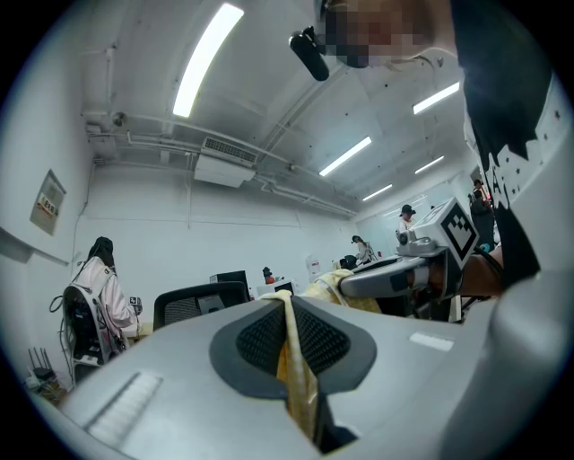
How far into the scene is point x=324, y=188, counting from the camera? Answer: 4.735 metres.
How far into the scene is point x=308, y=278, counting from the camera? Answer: 3.252 metres.
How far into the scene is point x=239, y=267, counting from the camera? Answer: 2.255 metres.
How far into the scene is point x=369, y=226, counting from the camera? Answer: 5.599 metres.
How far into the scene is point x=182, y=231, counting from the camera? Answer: 1.813 metres.
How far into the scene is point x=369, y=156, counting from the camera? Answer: 3.545 metres.
